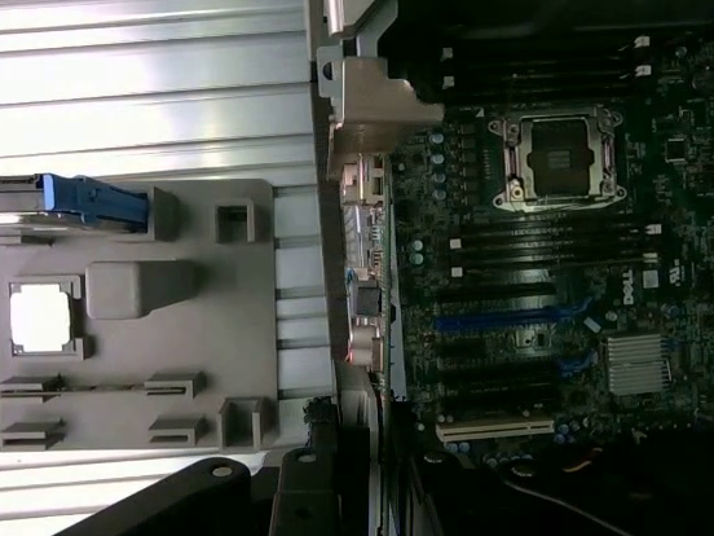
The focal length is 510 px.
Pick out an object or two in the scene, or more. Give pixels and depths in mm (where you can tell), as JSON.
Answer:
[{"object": "grey holder tray", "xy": [133, 332], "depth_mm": 386}, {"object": "gpu", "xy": [360, 260]}]

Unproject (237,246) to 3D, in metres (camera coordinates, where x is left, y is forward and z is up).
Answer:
(0.092, 0.389, 0.016)

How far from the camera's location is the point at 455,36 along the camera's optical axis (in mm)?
370

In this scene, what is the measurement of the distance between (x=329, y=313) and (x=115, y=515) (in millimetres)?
305

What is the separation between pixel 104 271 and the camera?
24.7 cm

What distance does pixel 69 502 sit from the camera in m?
0.393

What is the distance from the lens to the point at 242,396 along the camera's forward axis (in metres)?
0.393

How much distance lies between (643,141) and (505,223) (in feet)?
0.404

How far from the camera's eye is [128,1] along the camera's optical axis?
38.4cm

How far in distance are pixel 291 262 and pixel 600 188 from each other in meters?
0.239

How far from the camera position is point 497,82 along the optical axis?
1.248 ft

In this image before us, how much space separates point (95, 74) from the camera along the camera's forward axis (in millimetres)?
385

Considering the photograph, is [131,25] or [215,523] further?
[131,25]

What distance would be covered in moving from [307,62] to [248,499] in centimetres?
35.8

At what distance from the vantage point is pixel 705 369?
15.84 inches

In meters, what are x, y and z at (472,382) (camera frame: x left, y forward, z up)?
(-0.087, 0.390, -0.087)
